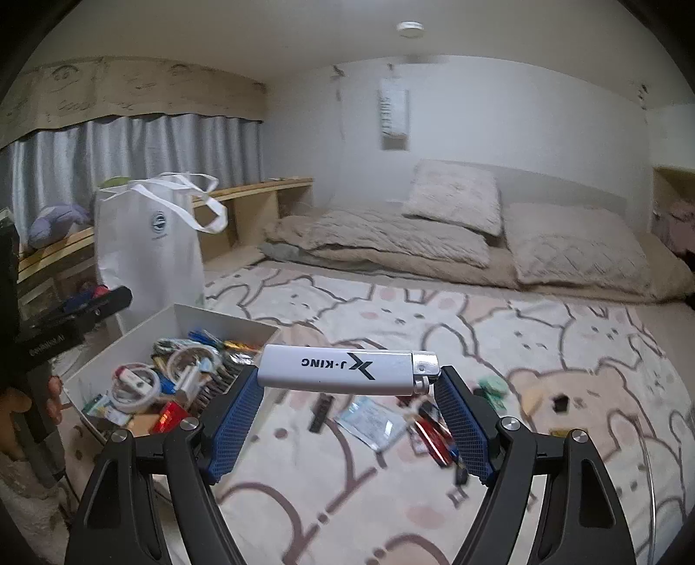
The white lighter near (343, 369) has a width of 19 millimetres.
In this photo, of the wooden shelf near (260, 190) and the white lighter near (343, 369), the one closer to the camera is the white lighter.
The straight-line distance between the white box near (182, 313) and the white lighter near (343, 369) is 497 millimetres.
